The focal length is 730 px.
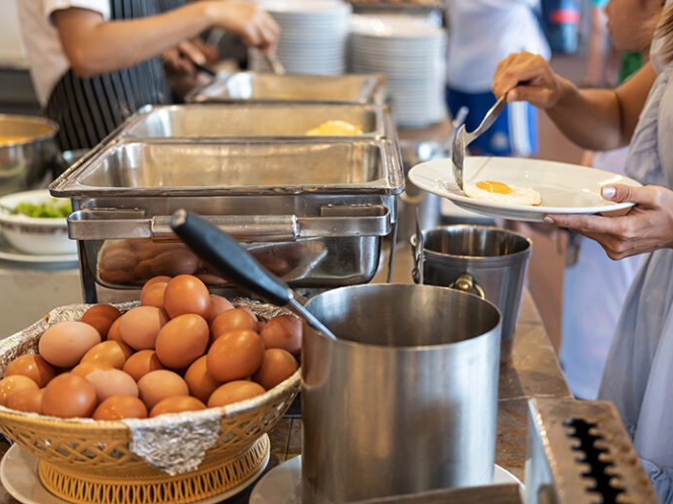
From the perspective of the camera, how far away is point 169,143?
3.88 feet

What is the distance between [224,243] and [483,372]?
9.3 inches

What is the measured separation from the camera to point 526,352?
1106 millimetres

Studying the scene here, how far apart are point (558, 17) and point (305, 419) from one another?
22.2 ft

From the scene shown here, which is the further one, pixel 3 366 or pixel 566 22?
pixel 566 22

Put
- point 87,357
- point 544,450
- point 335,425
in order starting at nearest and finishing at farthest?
1. point 544,450
2. point 335,425
3. point 87,357

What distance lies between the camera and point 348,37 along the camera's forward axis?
2.72 metres

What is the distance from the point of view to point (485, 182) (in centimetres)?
102

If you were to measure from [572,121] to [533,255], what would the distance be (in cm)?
84

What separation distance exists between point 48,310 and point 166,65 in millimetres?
1159

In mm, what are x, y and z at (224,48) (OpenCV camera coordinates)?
(-483, -876, 3148)

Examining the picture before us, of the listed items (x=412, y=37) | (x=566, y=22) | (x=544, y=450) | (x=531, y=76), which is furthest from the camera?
(x=566, y=22)

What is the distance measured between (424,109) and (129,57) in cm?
118

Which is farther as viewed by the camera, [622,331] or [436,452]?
[622,331]

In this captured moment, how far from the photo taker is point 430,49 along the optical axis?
2.54m

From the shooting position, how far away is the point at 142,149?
1.16 meters

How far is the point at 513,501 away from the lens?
0.55 meters

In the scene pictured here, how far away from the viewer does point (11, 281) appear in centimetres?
137

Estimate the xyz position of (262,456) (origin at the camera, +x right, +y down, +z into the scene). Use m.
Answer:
(-0.08, 0.22, 0.79)

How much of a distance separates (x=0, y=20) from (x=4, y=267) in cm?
241

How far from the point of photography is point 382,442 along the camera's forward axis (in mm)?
600

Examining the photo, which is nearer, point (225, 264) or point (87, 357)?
point (225, 264)

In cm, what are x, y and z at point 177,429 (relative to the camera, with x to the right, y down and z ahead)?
(-14, 15, 64)
